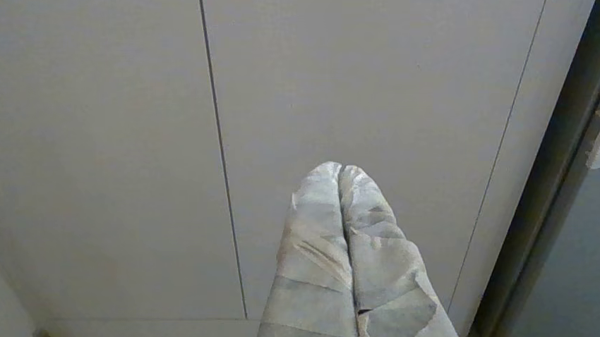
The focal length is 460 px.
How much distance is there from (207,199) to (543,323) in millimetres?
768

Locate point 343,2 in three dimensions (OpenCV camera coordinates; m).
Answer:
(0.058, -0.227, 0.643)

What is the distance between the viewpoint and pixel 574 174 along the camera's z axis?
2.472 feet

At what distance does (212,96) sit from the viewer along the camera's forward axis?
722 mm

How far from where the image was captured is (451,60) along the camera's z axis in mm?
700

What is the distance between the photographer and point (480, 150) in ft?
2.626

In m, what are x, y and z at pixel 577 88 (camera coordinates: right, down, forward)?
(0.442, -0.128, 0.737)

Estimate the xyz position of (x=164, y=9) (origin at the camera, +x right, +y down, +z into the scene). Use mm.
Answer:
(-188, -218, 642)

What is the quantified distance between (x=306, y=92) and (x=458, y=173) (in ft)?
1.063

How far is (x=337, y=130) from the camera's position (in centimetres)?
76.6

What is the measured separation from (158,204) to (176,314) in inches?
13.80

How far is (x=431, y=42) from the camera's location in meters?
0.682

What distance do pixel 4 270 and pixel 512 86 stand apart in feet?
3.426

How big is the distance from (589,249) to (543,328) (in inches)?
10.03

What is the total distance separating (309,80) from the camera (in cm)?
71.1

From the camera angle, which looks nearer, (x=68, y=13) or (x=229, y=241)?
(x=68, y=13)

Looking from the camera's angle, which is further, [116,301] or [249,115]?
[116,301]

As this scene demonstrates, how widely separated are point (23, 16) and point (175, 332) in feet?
2.547

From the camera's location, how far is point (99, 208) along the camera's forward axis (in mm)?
851

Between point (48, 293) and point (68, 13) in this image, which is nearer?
point (68, 13)

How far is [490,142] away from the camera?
79.1 cm
